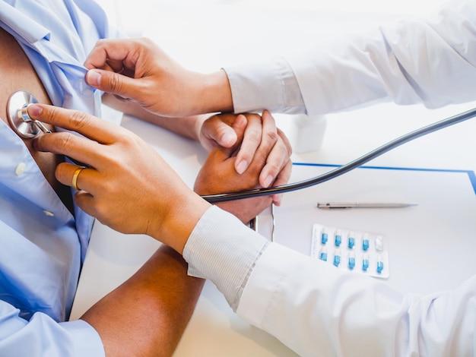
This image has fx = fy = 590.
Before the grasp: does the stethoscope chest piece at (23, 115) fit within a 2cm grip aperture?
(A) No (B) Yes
(A)
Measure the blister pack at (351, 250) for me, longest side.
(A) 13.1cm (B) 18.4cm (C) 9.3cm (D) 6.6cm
(C)
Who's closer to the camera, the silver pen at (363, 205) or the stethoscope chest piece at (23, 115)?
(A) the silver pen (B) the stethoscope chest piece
(B)
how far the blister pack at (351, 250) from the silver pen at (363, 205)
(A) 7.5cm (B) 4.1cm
(A)
